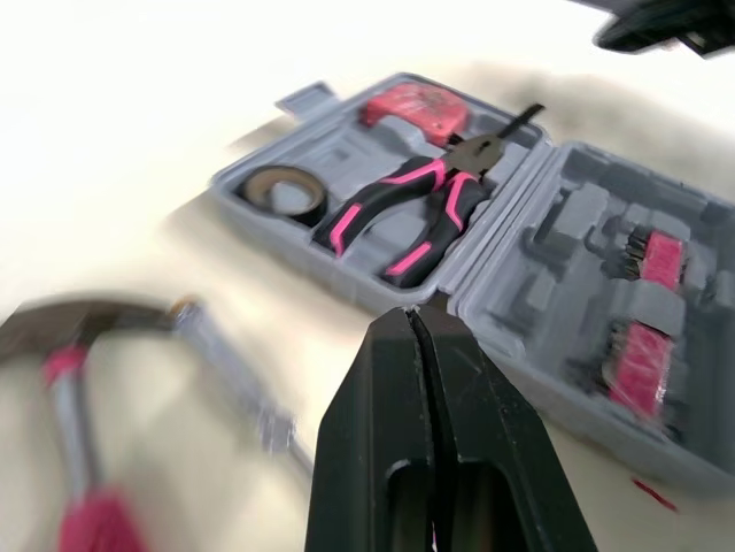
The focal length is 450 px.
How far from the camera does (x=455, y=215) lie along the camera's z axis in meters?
0.225

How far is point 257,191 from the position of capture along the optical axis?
21.4 centimetres

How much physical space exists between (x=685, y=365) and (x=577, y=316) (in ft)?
0.166

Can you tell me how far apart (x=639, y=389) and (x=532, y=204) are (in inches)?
4.41

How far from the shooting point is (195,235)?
0.203m

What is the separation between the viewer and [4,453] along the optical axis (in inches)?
5.31

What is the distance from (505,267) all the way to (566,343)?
43 mm

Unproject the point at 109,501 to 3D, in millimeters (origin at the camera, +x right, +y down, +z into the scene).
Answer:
(-77, 65, 131)

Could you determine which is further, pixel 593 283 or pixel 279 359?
pixel 593 283

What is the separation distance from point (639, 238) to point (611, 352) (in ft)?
0.279

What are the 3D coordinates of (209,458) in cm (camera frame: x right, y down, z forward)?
(-5.3, 5.8, 14.6)

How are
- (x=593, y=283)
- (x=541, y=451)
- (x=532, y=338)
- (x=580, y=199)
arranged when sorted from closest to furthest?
(x=541, y=451) < (x=532, y=338) < (x=593, y=283) < (x=580, y=199)

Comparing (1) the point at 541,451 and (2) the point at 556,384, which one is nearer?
(1) the point at 541,451

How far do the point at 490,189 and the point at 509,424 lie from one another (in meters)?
0.216

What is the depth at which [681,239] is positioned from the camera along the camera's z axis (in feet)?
0.845

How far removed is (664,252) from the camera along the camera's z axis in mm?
230

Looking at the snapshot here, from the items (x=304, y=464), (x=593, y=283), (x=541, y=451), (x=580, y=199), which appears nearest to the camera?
(x=541, y=451)

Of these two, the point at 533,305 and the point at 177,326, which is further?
the point at 533,305

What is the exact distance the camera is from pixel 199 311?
17.8 centimetres

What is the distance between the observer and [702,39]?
29.9 cm

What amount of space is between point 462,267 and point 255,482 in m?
0.119

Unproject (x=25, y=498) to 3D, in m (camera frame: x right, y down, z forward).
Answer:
(-0.099, 0.063, 0.128)

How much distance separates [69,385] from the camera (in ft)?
0.493
